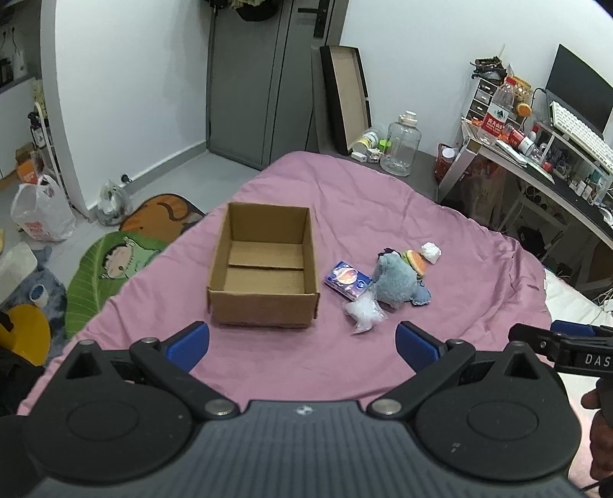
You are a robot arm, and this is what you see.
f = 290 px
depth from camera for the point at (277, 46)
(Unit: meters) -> The camera is 1.145m from the point at (277, 46).
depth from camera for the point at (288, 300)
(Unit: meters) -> The camera is 0.387m from the point at (288, 300).
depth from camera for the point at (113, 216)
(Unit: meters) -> The camera is 1.116m from the point at (113, 216).
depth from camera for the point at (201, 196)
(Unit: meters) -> The camera is 1.423m from the point at (201, 196).
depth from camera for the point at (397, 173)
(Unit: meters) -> The camera is 0.941m from the point at (397, 173).
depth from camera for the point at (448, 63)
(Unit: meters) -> The camera is 0.864m from the point at (448, 63).
